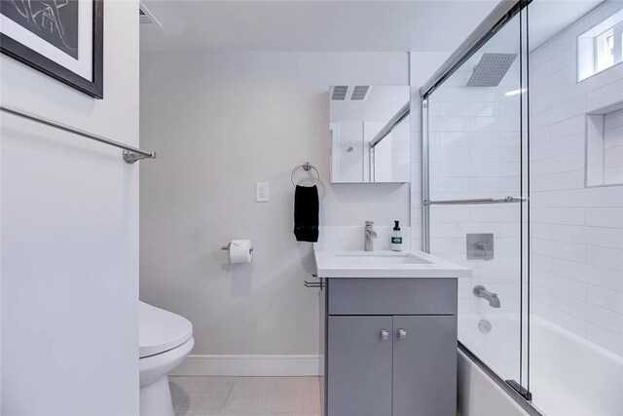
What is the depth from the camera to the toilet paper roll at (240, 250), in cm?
171.2
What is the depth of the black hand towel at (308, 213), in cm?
176.3
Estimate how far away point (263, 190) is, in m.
1.844
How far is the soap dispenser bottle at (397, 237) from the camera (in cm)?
176.3
